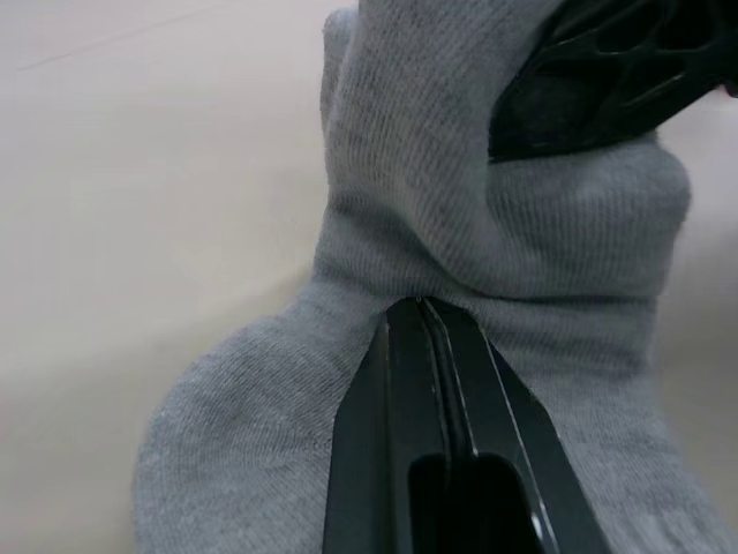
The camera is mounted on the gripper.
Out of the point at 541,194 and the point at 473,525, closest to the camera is the point at 473,525.
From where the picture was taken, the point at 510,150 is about eight centimetres away.
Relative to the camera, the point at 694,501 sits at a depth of seven centimetres.
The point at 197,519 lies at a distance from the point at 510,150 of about eight centimetres.
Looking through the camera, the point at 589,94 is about seven centimetres away.
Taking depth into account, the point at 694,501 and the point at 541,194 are six centimetres apart.
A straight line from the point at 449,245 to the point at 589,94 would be three centimetres long.
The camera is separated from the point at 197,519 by seven centimetres.
